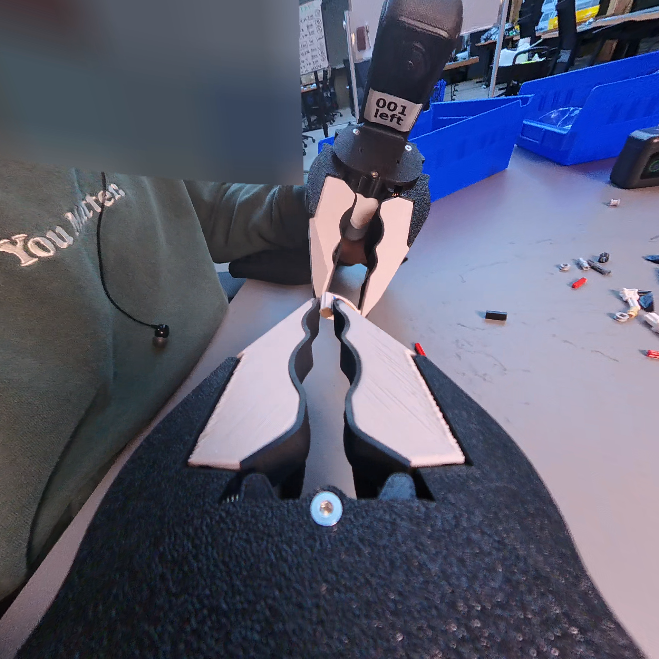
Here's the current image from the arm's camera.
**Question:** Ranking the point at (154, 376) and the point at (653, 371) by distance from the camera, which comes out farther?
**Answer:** The point at (154, 376)

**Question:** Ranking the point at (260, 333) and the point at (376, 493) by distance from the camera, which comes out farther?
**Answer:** The point at (260, 333)

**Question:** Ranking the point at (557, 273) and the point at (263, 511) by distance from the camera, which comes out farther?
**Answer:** The point at (557, 273)

